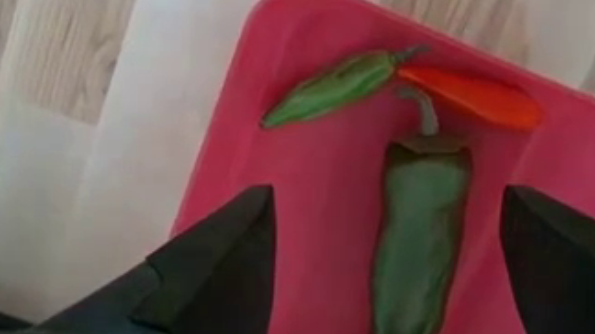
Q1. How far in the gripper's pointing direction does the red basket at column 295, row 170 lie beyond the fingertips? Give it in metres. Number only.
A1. 0.125

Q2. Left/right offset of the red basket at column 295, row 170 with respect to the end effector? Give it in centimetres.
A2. 2.7 to the left

